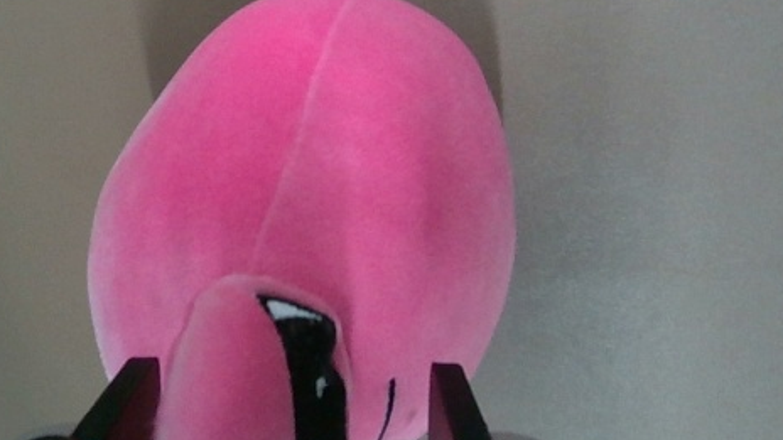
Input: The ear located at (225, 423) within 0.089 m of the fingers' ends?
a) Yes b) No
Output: a) Yes
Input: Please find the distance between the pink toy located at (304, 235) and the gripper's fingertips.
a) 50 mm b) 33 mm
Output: a) 50 mm
